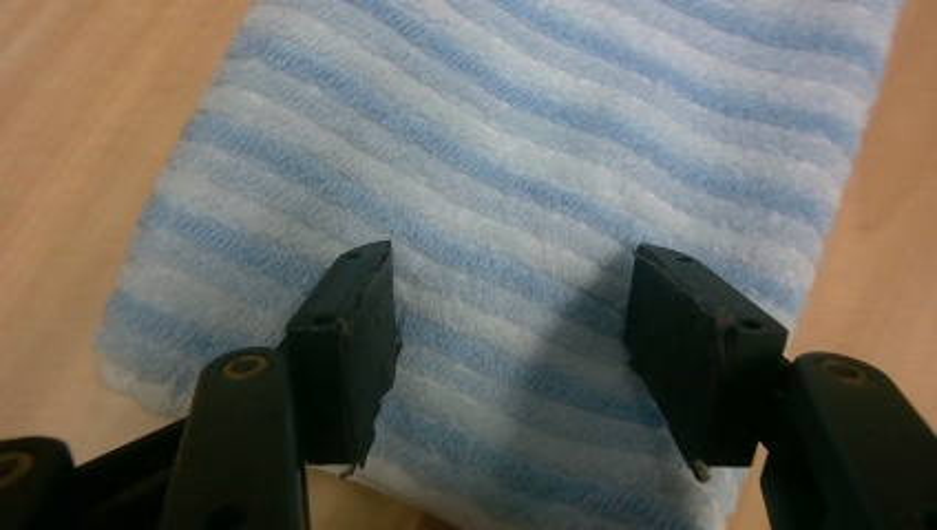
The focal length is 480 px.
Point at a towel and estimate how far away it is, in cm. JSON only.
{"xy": [524, 135], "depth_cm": 11.0}
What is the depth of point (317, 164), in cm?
10.0
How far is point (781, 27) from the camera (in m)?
0.127
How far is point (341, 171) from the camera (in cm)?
10.0
